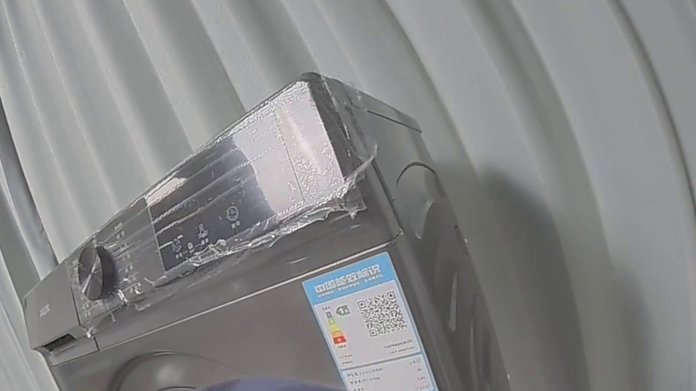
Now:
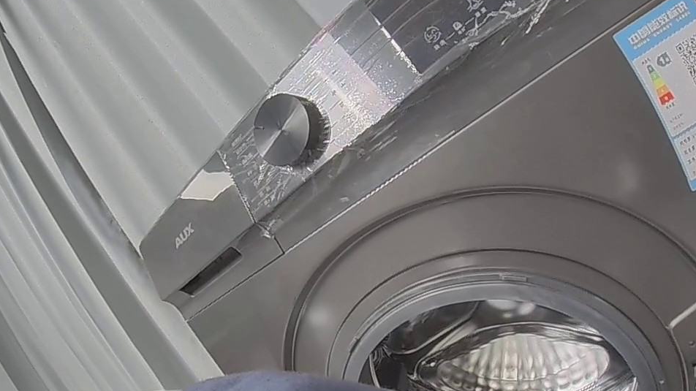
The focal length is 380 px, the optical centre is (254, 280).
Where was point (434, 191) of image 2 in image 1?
[179, 348]
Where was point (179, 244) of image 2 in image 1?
[41, 315]
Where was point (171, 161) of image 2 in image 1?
[99, 195]
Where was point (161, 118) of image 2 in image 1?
[96, 153]
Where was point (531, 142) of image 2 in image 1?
[236, 340]
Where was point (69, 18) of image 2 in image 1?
[37, 33]
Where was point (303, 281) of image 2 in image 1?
[112, 372]
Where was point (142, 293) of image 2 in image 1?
hidden
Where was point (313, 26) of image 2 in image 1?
[234, 105]
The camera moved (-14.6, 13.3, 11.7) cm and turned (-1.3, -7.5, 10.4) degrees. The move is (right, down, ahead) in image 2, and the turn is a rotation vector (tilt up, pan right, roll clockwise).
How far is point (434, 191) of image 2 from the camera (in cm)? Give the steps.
Match in image 1: (179, 348)
Lens distortion: too large to triangulate
Depth by eye ≈ 26.0 cm
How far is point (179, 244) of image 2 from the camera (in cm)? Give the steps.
Match in image 1: (41, 315)
Lens distortion: too large to triangulate
Depth by eye ≈ 44.3 cm
